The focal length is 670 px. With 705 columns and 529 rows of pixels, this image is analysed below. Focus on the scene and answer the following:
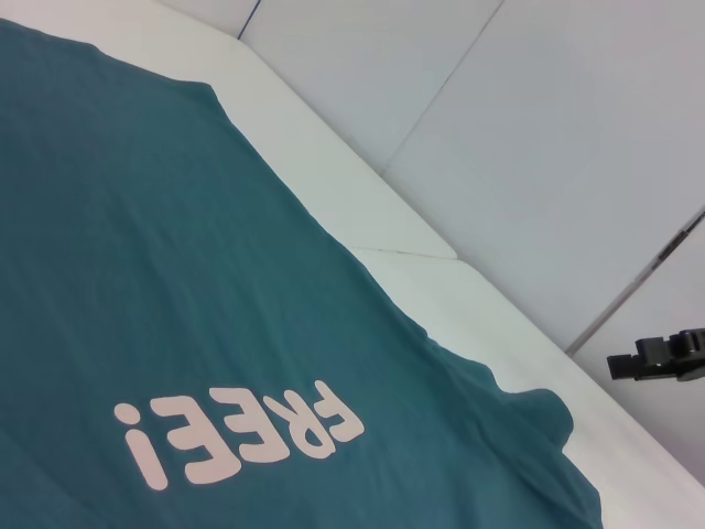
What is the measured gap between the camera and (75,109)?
0.559m

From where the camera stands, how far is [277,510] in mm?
336

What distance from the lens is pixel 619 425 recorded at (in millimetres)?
753

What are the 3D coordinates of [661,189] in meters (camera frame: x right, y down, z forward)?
(0.362, -0.092, 0.775)

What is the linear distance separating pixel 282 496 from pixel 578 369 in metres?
0.579

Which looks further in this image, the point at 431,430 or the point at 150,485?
the point at 431,430

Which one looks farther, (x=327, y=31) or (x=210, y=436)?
(x=327, y=31)

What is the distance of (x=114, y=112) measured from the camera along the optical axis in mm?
600

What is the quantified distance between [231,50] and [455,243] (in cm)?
47.3

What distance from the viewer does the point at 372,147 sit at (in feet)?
3.351

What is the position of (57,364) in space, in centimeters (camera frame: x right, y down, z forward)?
(-13.8, 4.6, 32.6)

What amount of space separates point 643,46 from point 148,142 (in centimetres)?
56.9

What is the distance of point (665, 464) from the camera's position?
74.0 cm

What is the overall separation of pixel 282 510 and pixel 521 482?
0.234m

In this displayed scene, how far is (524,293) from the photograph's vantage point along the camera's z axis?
0.879 metres

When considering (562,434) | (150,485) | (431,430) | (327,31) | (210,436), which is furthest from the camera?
(327,31)

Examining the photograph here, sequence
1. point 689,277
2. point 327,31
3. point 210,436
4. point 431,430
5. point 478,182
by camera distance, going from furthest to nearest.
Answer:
point 327,31 > point 478,182 > point 689,277 > point 431,430 > point 210,436

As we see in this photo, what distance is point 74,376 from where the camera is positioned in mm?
326

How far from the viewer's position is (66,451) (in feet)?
0.950

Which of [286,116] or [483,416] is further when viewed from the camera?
[286,116]

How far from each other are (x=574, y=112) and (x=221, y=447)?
659mm

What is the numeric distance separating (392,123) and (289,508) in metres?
0.742

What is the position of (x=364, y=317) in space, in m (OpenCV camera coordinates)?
(0.016, 0.042, 0.569)
